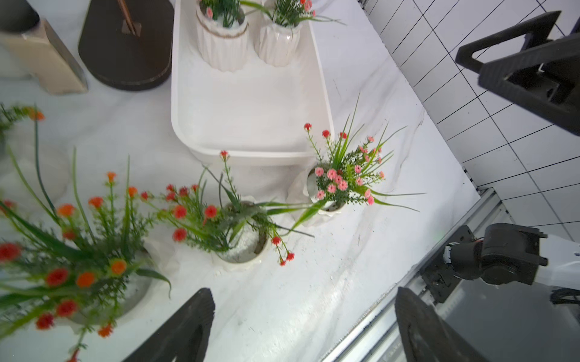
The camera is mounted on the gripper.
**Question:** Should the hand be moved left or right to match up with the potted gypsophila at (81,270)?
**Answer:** left

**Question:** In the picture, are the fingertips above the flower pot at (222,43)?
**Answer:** no

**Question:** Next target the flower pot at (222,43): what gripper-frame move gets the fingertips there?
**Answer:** 13.2 cm left, 13.0 cm up, 35.5 cm forward

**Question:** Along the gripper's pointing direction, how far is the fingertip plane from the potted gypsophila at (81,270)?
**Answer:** 3.8 cm

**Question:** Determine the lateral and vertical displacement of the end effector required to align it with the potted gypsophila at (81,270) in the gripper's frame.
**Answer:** 15.2 cm left, 2.8 cm down

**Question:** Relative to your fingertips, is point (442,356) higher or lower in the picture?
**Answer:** lower

